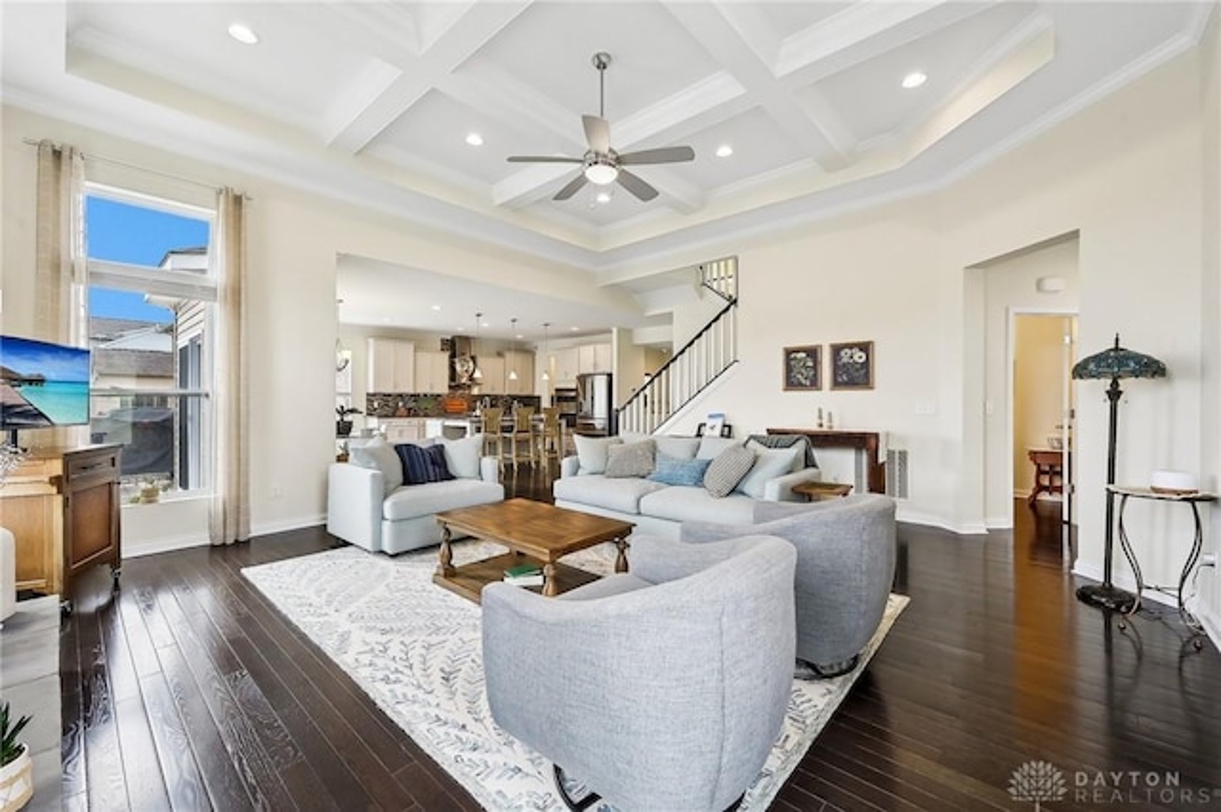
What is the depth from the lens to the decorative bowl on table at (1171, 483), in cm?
283.8
